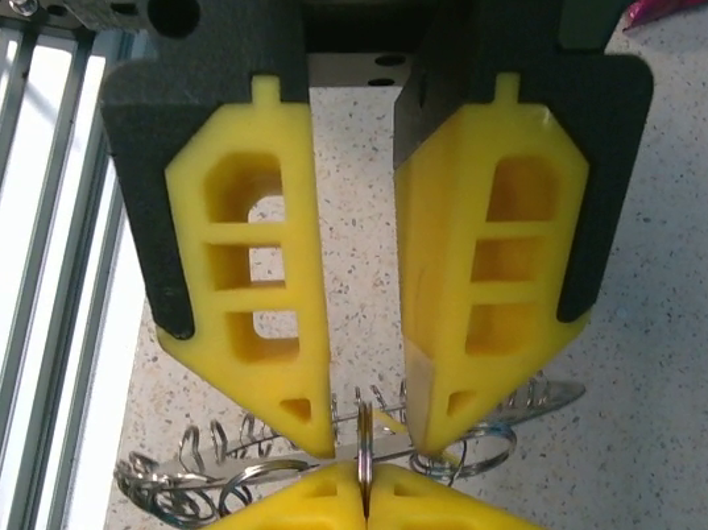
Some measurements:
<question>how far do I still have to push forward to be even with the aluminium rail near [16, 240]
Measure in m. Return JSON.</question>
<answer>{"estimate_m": 0.194}</answer>
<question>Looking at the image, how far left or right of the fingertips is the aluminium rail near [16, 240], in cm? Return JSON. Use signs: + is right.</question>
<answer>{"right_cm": -18.9}</answer>
